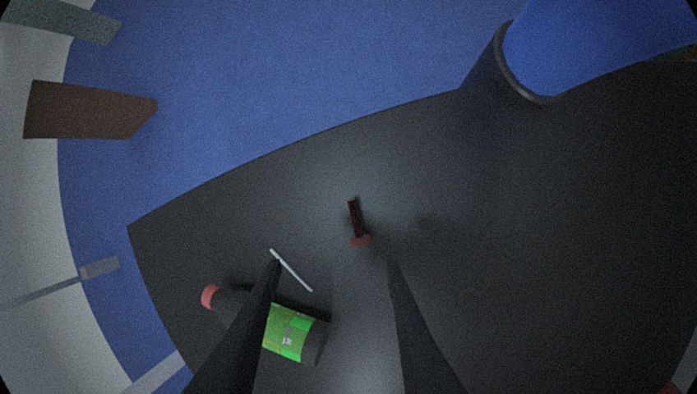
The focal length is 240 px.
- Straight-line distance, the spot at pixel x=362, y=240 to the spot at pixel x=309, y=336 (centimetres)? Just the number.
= 10.7
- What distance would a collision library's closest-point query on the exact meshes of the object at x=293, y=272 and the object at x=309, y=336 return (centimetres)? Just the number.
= 2.6
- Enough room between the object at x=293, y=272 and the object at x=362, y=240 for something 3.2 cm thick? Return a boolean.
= true
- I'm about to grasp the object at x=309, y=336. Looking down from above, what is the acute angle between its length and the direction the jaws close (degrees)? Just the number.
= 13
